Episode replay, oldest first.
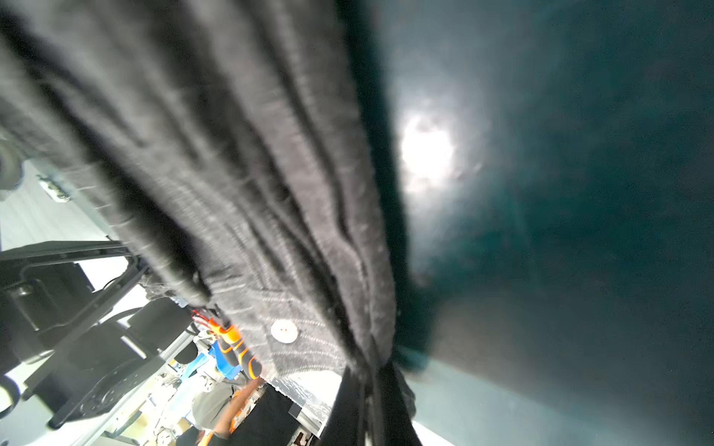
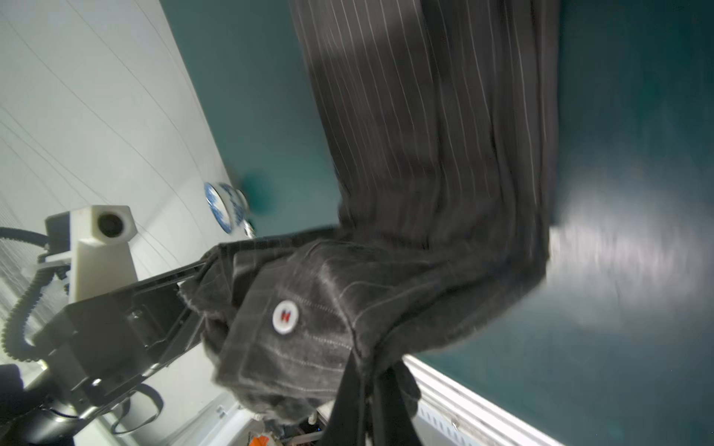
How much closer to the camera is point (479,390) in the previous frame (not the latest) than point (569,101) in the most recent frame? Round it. 7 cm
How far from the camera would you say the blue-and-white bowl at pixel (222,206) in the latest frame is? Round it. approximately 55 cm
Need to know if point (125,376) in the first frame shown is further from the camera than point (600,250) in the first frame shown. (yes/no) yes
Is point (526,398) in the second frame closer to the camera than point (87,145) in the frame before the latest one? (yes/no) no
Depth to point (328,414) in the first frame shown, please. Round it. approximately 35 cm
